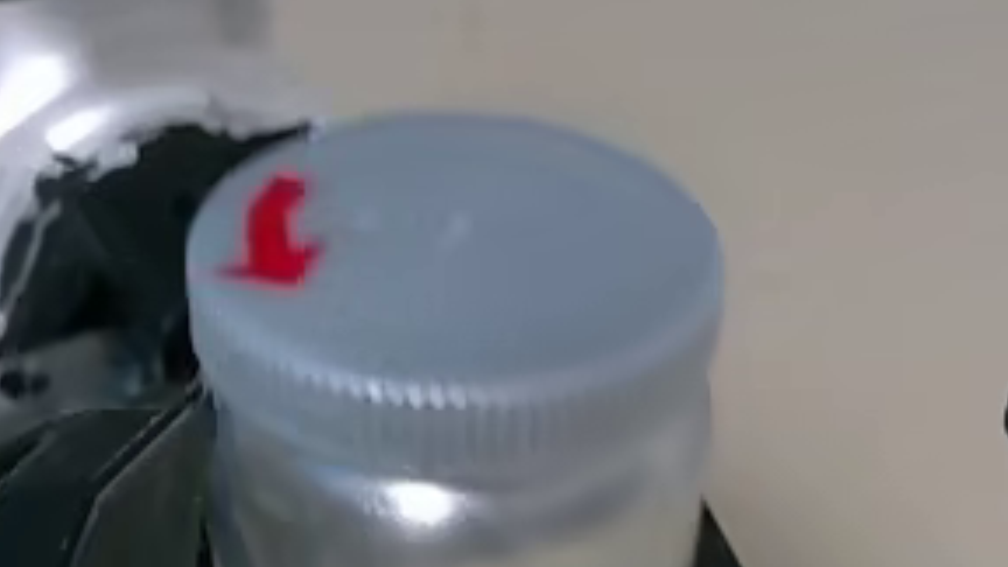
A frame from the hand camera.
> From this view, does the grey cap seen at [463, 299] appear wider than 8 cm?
no
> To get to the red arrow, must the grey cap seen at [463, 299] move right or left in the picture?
left
